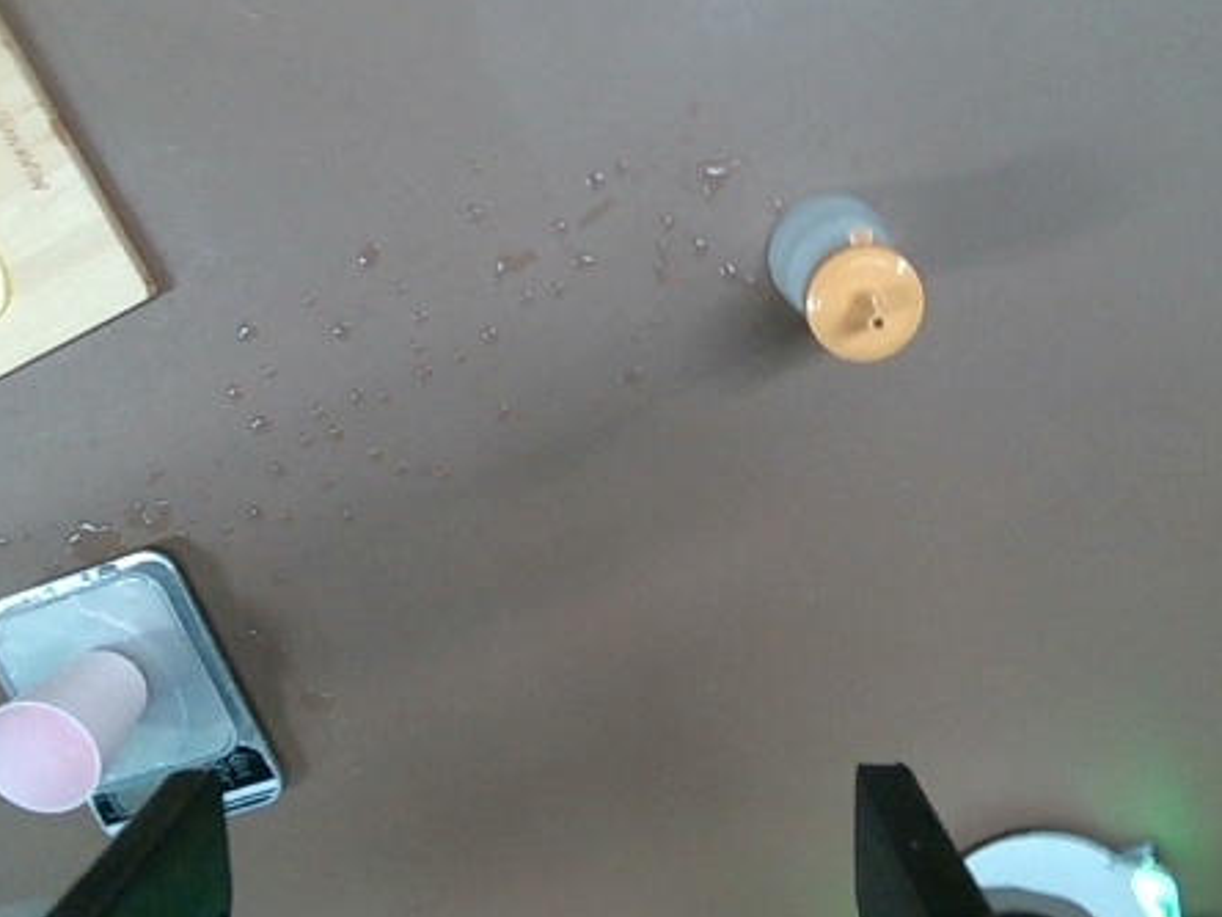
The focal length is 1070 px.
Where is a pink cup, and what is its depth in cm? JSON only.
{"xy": [48, 744], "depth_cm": 62.3}
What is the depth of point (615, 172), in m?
0.634
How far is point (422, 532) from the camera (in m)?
0.708
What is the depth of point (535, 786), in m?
0.755
